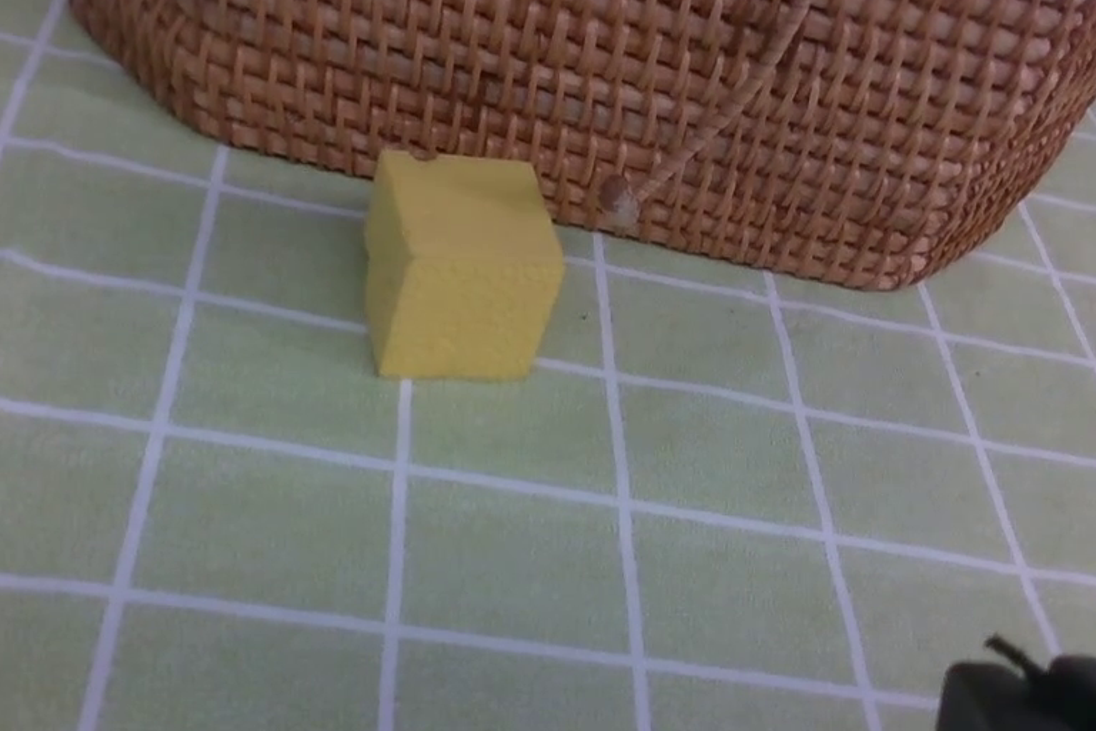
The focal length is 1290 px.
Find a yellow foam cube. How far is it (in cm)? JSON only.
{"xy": [461, 267], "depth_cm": 25.6}
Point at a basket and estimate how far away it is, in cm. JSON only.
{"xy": [632, 54], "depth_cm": 28.9}
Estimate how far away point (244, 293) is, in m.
0.282
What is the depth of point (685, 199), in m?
0.316
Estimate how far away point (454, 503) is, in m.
0.258
